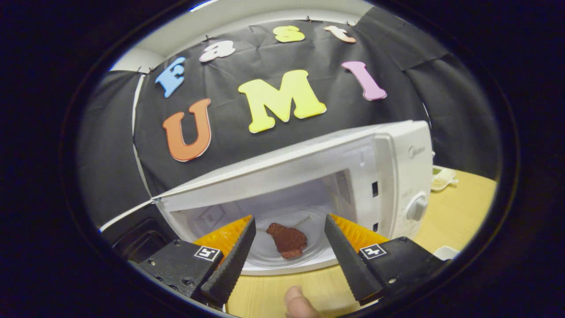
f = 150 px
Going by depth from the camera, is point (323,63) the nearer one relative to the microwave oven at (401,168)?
No.

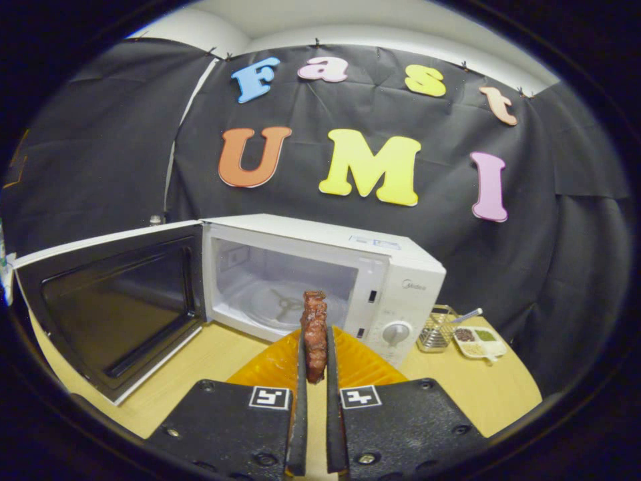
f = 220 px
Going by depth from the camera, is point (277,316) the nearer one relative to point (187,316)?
No.

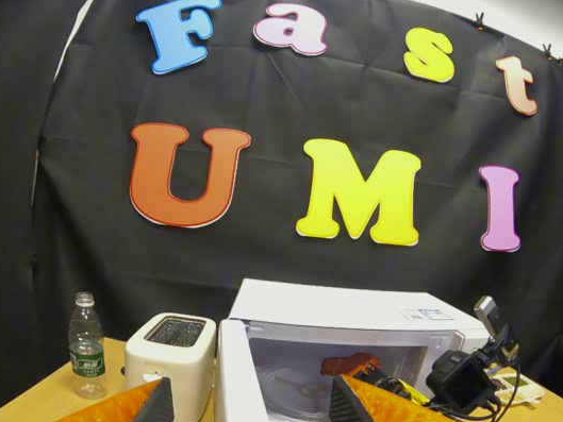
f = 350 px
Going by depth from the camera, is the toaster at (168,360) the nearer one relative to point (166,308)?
Yes.

